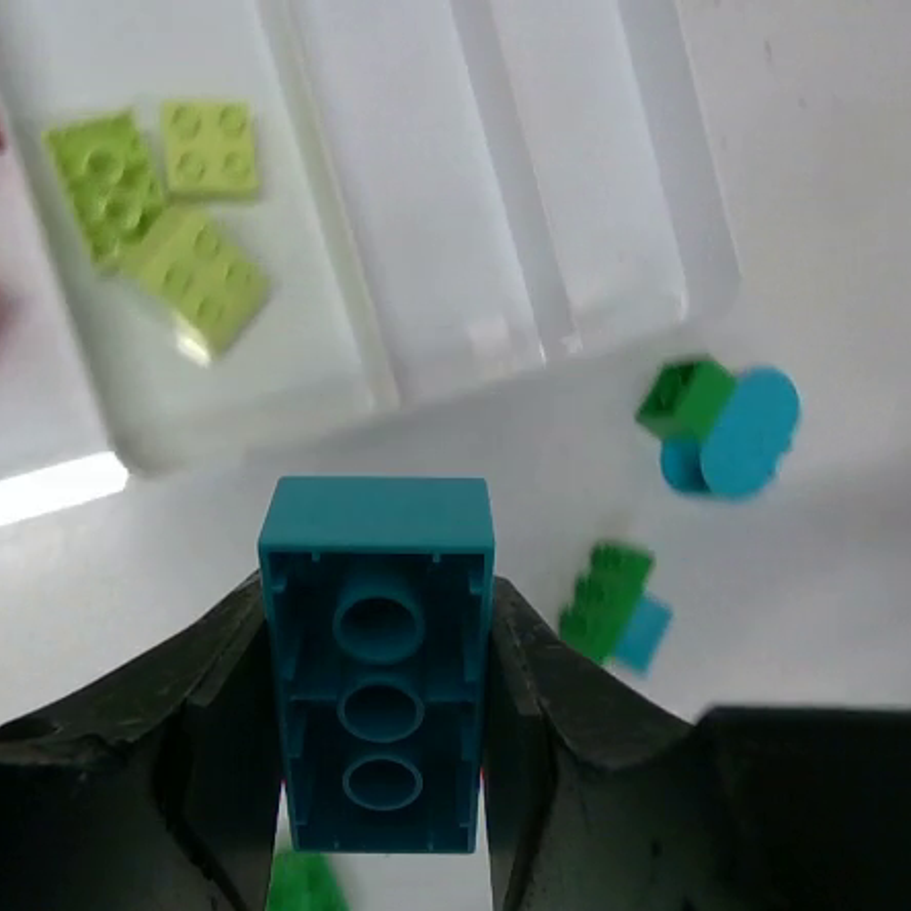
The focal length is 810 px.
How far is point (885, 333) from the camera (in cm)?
40.9
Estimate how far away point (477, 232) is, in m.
0.340
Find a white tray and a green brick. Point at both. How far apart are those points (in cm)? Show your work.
White tray: at (489, 206), depth ≈ 34.1 cm
Green brick: at (101, 159), depth ≈ 27.6 cm
Offset across the image ≈ 13.9 cm
Depth offset = 34.1 - 27.6 = 6.5 cm
Distance = √(offset across the image² + depth offset²) = √(13.9² + 6.5²) = 15.3 cm
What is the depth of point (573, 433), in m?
0.360
